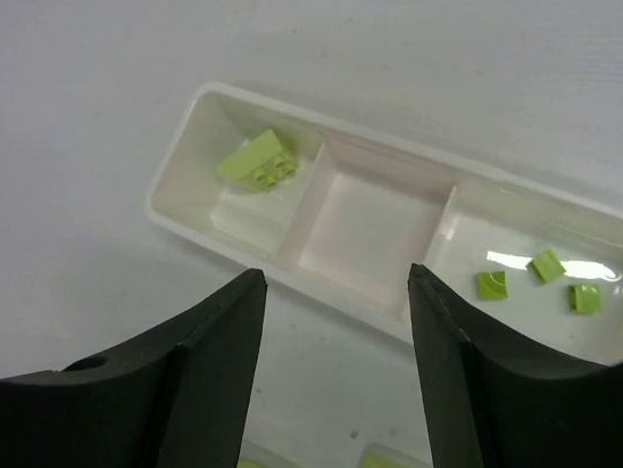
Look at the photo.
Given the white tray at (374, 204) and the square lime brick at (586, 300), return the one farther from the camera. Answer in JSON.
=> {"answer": "white tray"}
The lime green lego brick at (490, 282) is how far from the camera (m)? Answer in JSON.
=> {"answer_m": 0.267}
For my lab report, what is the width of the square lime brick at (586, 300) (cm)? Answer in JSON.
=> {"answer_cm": 1.6}
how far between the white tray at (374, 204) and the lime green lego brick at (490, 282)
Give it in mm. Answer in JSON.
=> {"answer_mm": 90}
